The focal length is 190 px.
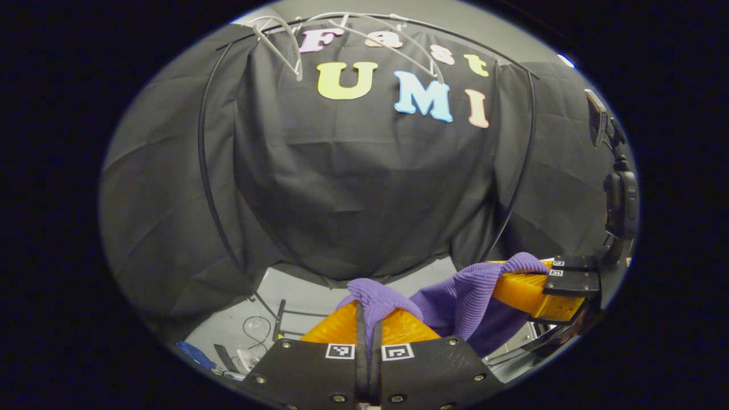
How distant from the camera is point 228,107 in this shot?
0.677 meters

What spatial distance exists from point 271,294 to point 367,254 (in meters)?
0.769

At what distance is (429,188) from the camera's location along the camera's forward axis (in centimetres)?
92.0

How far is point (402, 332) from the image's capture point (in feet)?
0.278

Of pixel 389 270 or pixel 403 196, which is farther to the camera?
pixel 389 270

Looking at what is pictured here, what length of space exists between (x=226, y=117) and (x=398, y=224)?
1258 millimetres

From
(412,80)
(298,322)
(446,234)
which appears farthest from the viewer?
(446,234)

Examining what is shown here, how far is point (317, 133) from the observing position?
0.786 meters

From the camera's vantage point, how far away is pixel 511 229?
2.711 ft

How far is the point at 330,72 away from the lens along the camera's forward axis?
0.690 meters

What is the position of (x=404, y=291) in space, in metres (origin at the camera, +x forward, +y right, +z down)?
(1.139, 0.282, 0.672)

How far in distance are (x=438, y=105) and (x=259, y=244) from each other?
1436 mm

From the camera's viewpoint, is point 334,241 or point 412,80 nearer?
point 412,80

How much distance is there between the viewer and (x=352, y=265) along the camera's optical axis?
3.757 feet

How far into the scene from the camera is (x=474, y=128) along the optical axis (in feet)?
2.765

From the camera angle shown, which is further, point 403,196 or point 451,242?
point 451,242

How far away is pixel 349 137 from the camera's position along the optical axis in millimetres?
794

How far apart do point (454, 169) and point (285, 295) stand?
56.03 inches

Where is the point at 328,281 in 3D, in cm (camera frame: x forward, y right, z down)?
(117.4, -25.2, 59.5)

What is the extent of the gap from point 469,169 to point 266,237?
4.492 feet

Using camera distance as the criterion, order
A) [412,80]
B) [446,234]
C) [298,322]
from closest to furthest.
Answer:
[412,80]
[298,322]
[446,234]

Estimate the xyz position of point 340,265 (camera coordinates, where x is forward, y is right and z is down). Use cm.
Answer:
(113.8, -15.6, 43.1)

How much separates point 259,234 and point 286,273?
0.380 metres
